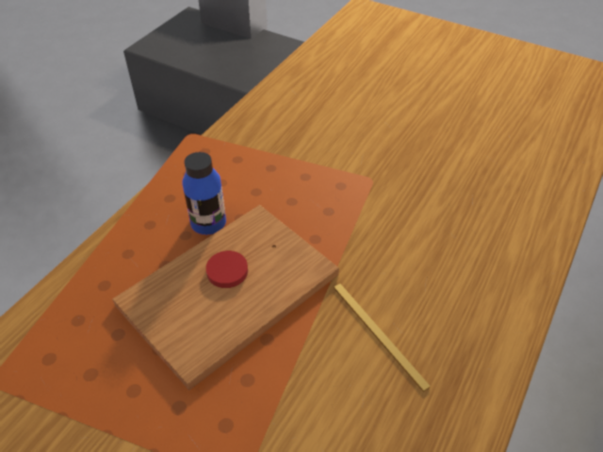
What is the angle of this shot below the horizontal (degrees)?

47

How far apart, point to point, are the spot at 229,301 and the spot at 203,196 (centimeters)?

12.3

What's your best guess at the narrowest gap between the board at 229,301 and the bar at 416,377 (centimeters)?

1.0

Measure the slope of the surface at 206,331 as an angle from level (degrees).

0

